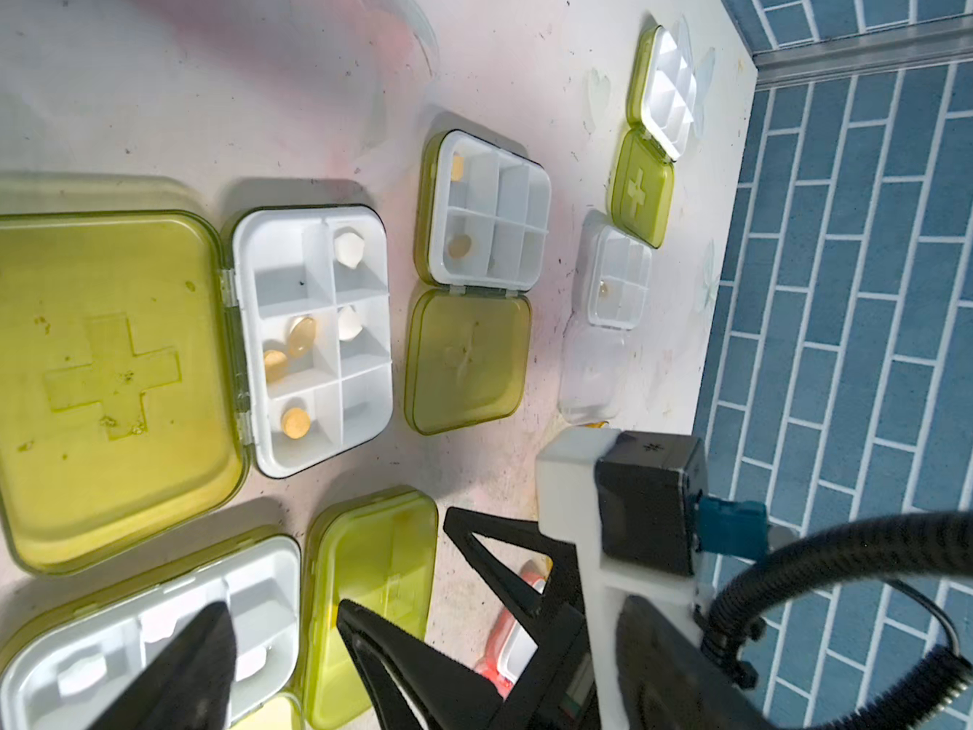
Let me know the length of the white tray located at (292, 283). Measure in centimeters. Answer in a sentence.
The true length of the white tray located at (292, 283), not its pixel size, is 9.3 cm.
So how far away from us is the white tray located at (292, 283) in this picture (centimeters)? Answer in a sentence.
In this image, the depth of the white tray located at (292, 283) is roughly 17.7 cm.
